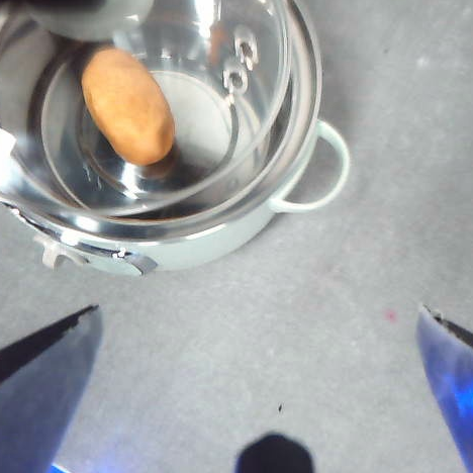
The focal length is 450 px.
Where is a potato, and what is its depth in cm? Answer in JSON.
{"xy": [126, 104], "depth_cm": 32.3}
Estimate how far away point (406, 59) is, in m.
0.49
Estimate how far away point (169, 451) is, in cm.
39.1
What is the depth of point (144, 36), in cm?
40.2
